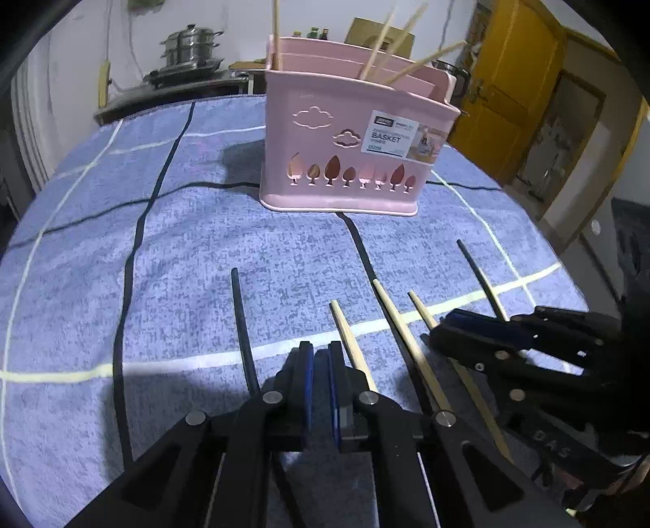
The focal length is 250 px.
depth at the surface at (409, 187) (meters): 0.20
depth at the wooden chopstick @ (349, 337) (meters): 0.13
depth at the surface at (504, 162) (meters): 1.34
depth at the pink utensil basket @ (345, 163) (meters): 0.17
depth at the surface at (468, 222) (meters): 0.23
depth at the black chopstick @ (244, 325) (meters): 0.13
